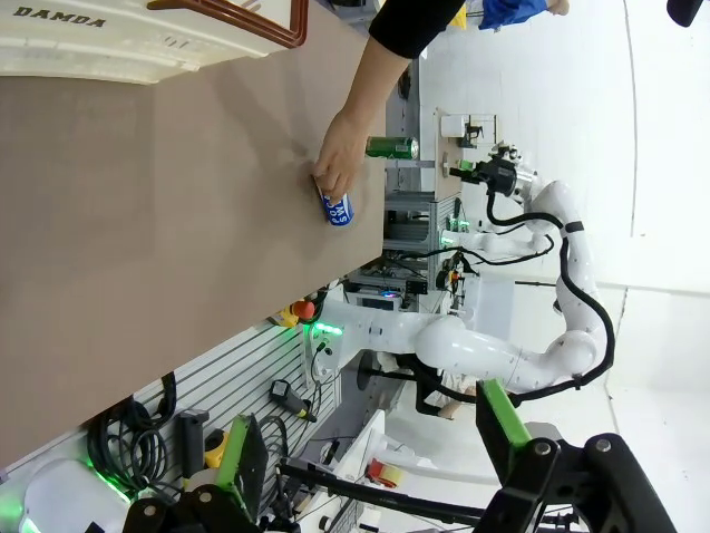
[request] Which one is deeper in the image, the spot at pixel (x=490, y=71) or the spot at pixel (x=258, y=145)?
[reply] the spot at pixel (x=490, y=71)
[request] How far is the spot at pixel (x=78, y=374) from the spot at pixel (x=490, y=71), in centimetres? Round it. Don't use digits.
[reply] four hundred fifty-three centimetres
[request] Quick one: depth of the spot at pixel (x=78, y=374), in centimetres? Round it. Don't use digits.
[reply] thirty-four centimetres
